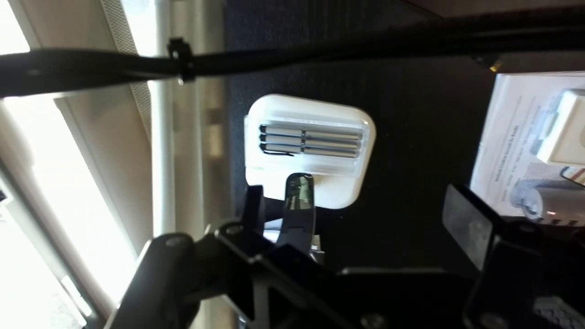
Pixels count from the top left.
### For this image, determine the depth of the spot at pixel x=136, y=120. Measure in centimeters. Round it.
It's roughly 53cm from the lens.

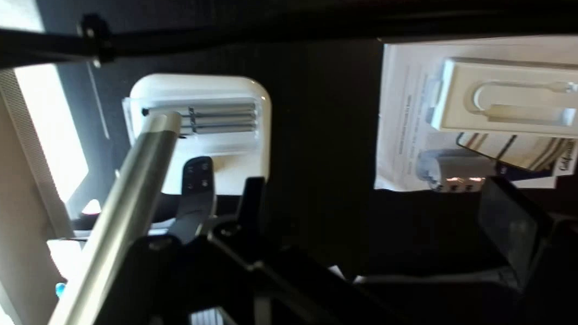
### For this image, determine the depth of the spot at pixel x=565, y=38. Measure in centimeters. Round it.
It's roughly 49cm from the lens.

